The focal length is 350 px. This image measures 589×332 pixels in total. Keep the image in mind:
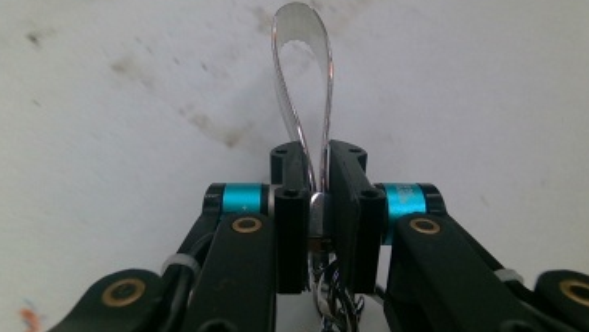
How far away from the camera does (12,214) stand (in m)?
0.125

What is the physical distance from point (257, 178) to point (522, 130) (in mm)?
119

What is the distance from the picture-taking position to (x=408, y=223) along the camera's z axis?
0.076m

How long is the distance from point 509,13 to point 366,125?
12.0 cm

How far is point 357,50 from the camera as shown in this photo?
0.176 meters

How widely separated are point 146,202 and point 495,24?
198 millimetres

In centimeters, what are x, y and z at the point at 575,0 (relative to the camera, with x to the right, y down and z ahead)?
(16.2, -9.6, 20.6)

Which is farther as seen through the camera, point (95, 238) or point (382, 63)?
point (382, 63)

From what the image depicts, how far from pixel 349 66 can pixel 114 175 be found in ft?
0.380

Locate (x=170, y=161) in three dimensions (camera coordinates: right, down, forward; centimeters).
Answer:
(-5.0, -0.2, 13.9)

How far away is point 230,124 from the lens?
0.491ft

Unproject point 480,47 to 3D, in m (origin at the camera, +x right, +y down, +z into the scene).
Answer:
(0.096, -0.061, 0.182)

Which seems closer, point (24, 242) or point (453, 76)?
point (24, 242)

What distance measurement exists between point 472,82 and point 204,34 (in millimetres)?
134

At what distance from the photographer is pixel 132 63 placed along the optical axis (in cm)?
16.4

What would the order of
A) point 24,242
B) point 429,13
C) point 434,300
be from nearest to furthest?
point 434,300 < point 24,242 < point 429,13

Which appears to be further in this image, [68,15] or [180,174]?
[68,15]

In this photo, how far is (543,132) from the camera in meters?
0.157

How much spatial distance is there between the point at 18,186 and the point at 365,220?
13.2cm

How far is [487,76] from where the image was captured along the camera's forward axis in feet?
0.566

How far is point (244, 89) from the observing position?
160 mm

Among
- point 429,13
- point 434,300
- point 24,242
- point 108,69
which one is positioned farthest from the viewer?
point 429,13

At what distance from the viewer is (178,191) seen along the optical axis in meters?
0.133
